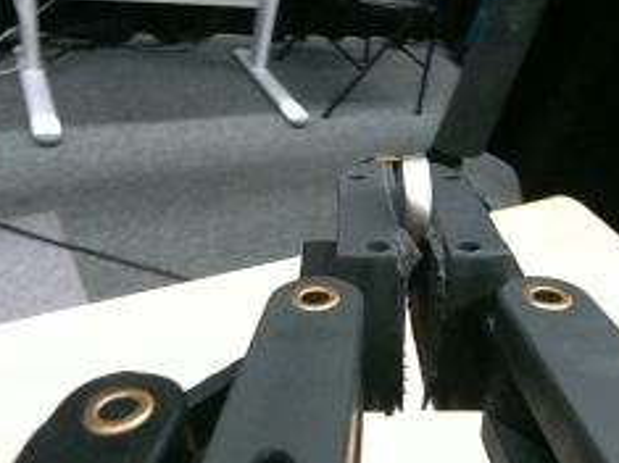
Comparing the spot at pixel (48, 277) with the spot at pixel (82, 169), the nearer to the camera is the spot at pixel (48, 277).
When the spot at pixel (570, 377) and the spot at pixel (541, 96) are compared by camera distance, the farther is the spot at pixel (541, 96).
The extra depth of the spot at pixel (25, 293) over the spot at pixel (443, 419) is 0.8 m.
